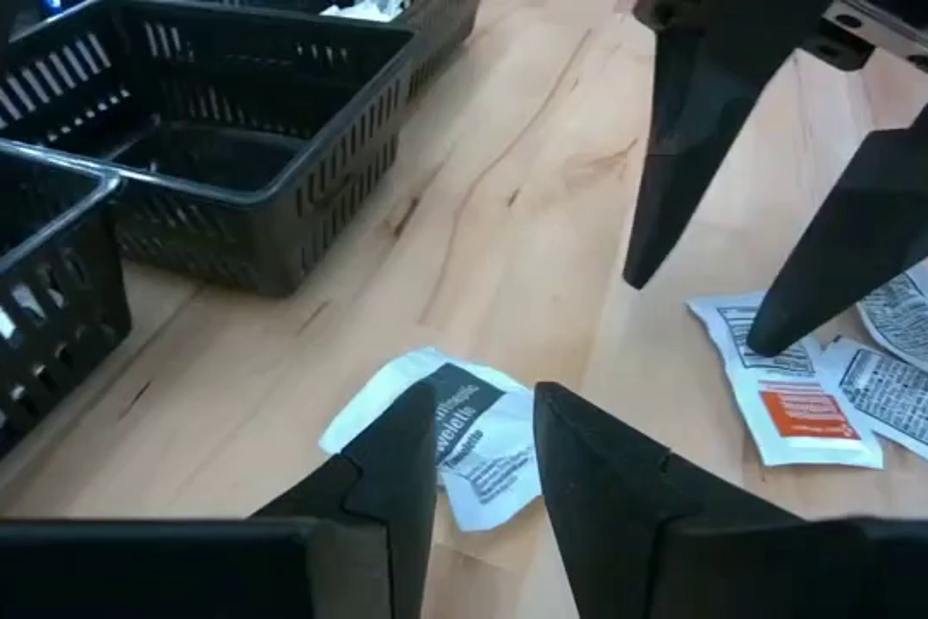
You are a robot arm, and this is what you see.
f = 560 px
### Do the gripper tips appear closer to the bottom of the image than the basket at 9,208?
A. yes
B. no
A. yes

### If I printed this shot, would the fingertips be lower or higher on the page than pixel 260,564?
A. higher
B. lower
A. higher

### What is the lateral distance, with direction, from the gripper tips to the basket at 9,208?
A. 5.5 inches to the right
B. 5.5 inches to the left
B. 5.5 inches to the left

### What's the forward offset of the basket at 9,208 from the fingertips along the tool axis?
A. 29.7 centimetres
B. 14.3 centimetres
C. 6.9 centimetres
C. 6.9 centimetres

